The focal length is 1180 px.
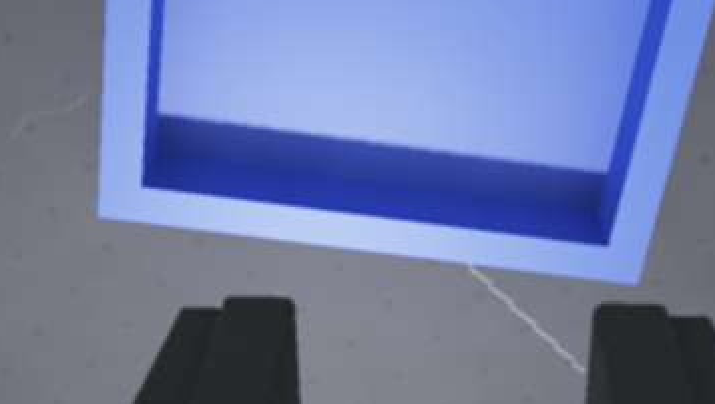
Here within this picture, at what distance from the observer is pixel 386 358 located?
0.241m

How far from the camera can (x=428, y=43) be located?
0.205 m

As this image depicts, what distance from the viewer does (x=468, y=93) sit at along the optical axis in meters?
0.209

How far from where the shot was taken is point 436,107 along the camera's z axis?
21.0 cm
